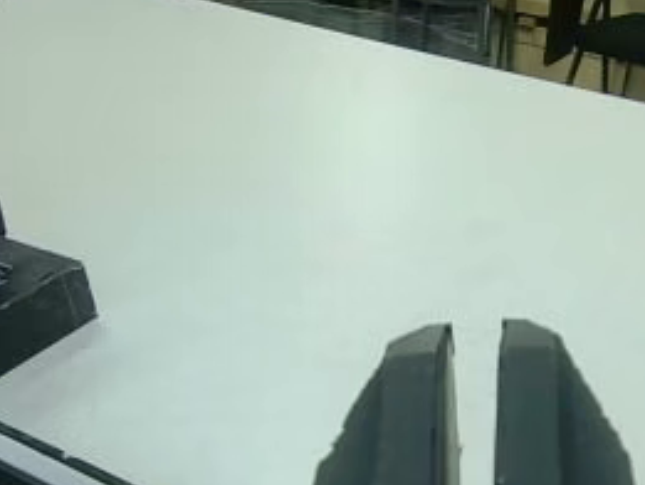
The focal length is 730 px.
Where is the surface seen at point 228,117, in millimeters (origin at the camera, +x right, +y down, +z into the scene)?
(-61, -83, 549)

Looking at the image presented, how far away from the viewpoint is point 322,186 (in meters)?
0.447

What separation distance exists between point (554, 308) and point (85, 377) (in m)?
0.198

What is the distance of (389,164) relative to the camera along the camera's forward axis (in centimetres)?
47.5

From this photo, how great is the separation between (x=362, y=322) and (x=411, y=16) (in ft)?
10.394

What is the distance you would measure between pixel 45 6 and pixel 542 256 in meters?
0.620

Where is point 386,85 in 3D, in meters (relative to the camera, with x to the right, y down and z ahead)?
(0.053, -0.125, 0.622)

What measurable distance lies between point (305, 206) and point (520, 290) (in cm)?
13.8

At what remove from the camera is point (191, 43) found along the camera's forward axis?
0.709 metres

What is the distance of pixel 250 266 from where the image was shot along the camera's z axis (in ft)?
1.206

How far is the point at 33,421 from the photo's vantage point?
272 millimetres

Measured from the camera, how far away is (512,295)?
0.337 m

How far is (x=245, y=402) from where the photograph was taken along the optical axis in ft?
0.909

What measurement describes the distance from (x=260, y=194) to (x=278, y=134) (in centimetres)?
9.0

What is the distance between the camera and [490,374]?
0.926ft

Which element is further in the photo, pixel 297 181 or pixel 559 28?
pixel 559 28

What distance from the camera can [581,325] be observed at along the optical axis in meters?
0.313

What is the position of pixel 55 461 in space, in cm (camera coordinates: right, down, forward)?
(-7.6, 6.3, 22.2)

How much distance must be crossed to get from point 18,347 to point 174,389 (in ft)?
0.198
